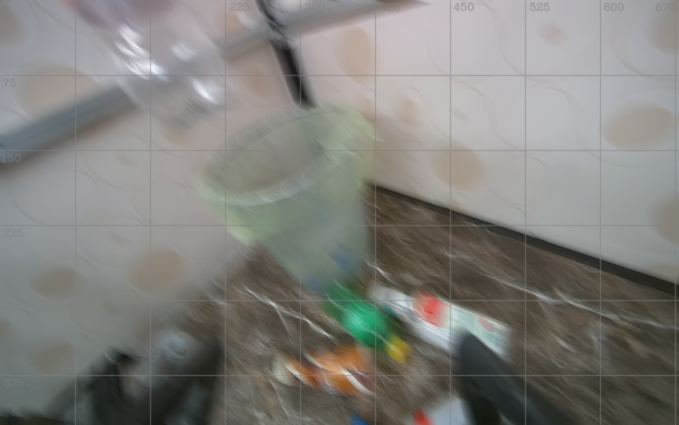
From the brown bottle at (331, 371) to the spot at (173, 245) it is 19 inches.
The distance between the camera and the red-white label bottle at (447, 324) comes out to 14 inches.
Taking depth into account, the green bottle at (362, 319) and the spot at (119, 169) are 21 inches apart.
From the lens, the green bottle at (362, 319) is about 15 inches away.
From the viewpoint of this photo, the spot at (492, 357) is 3 inches away.
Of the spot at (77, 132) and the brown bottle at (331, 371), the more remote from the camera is the spot at (77, 132).
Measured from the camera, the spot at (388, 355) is 16 inches away.
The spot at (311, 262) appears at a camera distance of 17 inches.
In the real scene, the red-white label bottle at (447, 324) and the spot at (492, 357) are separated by 12 inches, point to point.
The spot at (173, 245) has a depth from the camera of 23 inches.
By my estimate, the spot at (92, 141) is 17 inches from the camera.
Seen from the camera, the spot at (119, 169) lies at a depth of 19 inches.
